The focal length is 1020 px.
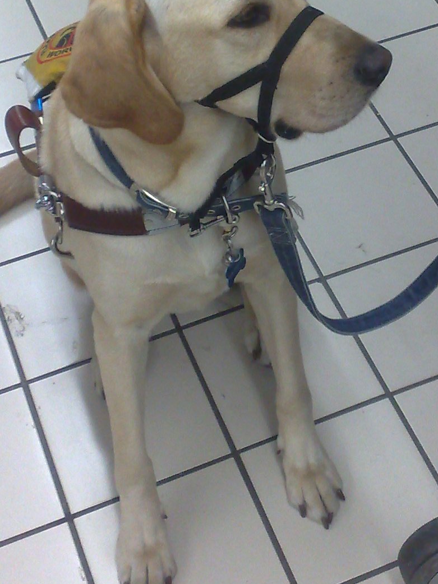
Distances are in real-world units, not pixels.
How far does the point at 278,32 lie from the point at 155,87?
0.17m

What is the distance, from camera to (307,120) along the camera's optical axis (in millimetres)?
1197

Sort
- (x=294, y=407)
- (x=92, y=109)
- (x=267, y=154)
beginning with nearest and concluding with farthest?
(x=92, y=109)
(x=267, y=154)
(x=294, y=407)

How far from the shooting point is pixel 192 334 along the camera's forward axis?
5.81ft

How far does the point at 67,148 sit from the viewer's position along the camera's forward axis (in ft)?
4.34

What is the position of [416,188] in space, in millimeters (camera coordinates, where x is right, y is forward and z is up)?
(369, 1885, 194)

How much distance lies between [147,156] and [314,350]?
0.63 m

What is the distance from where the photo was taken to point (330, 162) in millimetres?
1933

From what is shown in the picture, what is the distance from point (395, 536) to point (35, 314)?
71cm

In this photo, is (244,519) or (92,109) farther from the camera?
(244,519)

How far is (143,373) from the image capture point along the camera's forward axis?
5.03ft

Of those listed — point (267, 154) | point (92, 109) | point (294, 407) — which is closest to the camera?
point (92, 109)

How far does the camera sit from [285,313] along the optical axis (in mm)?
1511

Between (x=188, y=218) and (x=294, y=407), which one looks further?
(x=294, y=407)

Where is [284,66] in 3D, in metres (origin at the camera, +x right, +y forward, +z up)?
(0.08, 1.17, 0.26)

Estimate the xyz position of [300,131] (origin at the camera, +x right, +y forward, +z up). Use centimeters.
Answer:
(10, 122, 19)

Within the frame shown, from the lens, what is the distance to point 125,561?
5.01 feet

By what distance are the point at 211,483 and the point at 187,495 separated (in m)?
0.04

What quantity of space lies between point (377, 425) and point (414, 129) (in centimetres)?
62

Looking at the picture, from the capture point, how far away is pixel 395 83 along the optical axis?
6.59ft

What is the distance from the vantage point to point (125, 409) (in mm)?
1501

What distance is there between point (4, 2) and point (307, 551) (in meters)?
1.35

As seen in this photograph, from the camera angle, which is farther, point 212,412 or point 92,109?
point 212,412
